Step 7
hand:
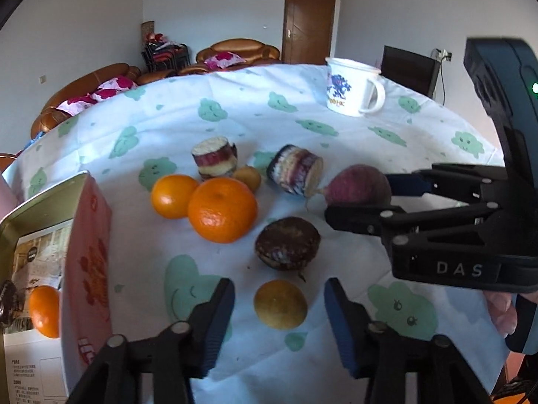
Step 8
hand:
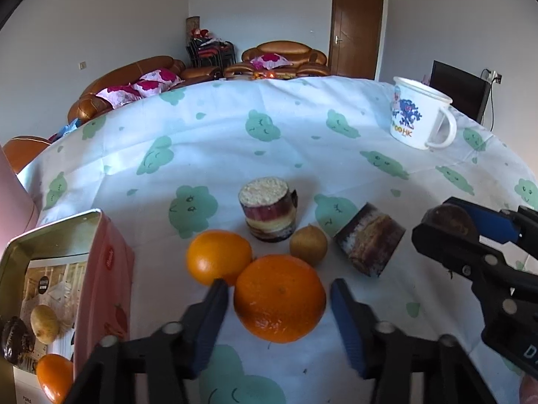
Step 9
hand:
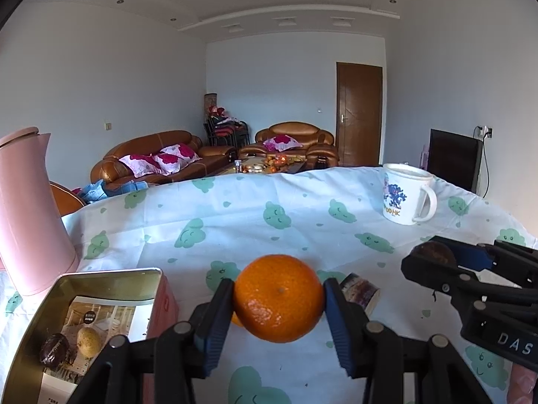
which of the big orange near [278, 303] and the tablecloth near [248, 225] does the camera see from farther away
the tablecloth
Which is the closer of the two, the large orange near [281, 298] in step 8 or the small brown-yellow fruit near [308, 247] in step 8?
the large orange
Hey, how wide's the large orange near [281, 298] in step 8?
4.5 centimeters
